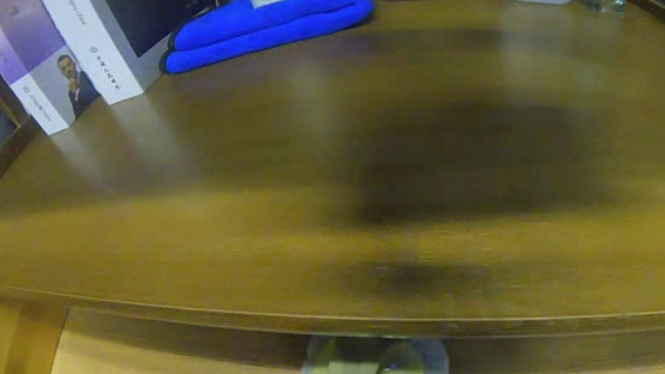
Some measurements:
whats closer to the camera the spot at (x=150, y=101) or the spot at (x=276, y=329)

the spot at (x=276, y=329)

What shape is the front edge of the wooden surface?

It looks like a long, slightly curved line.

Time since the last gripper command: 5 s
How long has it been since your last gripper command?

5 seconds

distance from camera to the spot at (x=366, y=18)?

24.3 cm

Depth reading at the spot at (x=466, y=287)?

9.0 cm

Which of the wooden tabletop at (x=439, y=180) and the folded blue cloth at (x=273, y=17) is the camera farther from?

the folded blue cloth

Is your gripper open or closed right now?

I can't tell, because my gripper's fingers aren't clearly visible in this view.

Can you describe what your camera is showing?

I see a mostly empty brown wooden surface with a folded blue cloth and some white book-like or box-like items at the upper left, and dark shadows across the wood.

